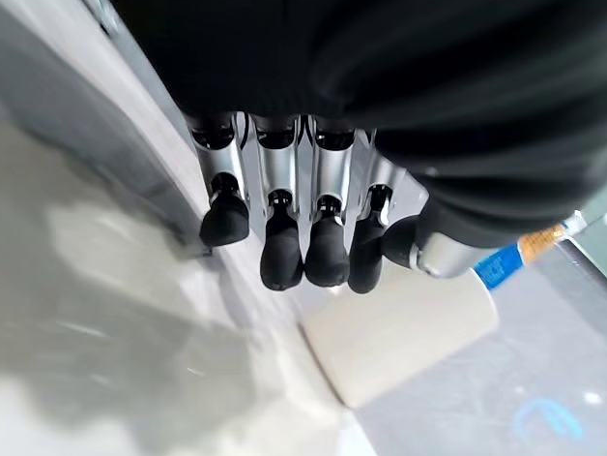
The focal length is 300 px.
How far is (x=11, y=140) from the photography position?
0.272ft

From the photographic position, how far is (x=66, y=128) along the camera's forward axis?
11.6cm

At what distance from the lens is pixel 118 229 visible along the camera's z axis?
0.105 metres

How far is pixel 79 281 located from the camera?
0.075m

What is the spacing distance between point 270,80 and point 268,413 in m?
0.121

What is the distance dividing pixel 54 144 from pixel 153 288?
0.056 m

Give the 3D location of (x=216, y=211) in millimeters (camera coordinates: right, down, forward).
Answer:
(-35, -6, 122)

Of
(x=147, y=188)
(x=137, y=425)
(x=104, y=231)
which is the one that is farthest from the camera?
(x=147, y=188)

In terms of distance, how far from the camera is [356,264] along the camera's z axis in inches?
5.21

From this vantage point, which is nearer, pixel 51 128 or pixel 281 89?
pixel 281 89

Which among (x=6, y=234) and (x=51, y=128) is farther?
(x=51, y=128)

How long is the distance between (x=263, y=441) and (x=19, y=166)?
11.2 centimetres

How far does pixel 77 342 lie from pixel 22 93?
0.296ft

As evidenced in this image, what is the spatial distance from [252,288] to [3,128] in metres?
0.169

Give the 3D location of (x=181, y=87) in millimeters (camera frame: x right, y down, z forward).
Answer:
(-29, -33, 75)

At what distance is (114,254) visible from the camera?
0.094m

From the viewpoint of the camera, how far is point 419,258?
0.103m

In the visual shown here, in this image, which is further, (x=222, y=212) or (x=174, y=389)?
(x=222, y=212)

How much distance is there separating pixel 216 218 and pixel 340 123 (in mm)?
59

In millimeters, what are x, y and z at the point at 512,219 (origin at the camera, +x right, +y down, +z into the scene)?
(46, -2, 65)

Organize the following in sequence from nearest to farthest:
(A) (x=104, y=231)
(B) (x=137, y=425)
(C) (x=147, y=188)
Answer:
(B) (x=137, y=425) → (A) (x=104, y=231) → (C) (x=147, y=188)

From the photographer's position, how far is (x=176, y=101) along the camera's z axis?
80 millimetres

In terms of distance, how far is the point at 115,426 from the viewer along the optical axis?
0.059 metres
